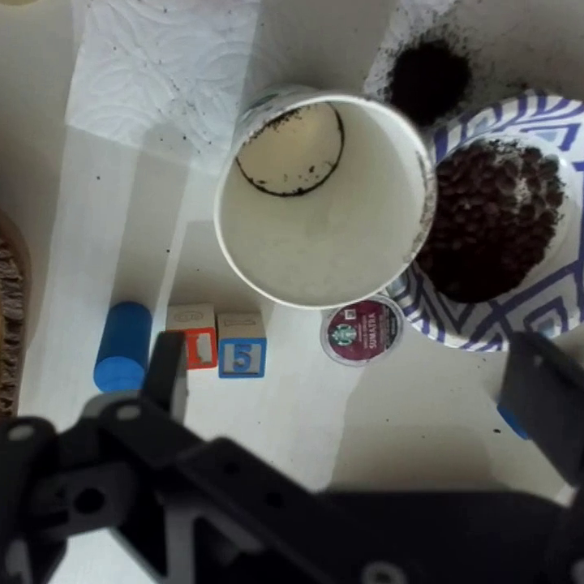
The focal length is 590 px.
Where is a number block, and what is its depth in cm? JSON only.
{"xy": [240, 327], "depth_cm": 36.9}
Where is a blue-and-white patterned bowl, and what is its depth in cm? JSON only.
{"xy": [572, 128], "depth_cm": 31.2}
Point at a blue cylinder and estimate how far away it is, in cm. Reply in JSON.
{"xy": [121, 363], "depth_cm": 33.1}
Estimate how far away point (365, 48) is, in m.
0.311
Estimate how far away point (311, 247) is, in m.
0.300
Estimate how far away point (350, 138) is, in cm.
32.0
